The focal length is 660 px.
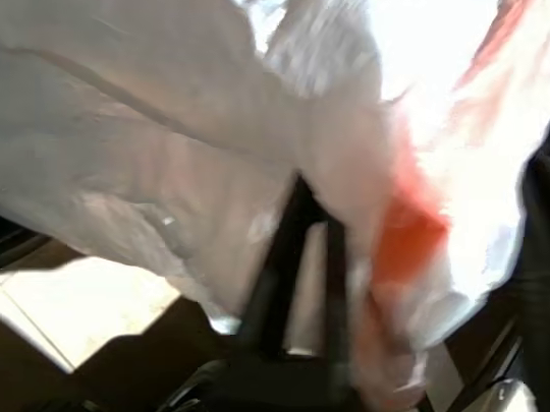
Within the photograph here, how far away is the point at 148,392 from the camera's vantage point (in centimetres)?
74.5

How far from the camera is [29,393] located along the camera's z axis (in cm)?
67.5

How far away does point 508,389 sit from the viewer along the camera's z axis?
42.8 centimetres

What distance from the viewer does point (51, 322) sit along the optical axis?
2.293 ft

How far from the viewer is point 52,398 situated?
68.5 cm

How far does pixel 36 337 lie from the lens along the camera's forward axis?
68.4 centimetres

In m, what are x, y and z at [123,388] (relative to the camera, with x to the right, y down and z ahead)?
(-0.158, 0.193, 0.730)

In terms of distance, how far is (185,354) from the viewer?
779mm

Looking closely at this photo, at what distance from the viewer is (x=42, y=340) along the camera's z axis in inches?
27.11

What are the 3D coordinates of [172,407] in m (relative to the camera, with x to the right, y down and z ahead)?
(-0.084, 0.168, 0.572)

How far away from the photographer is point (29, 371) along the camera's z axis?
0.676 meters
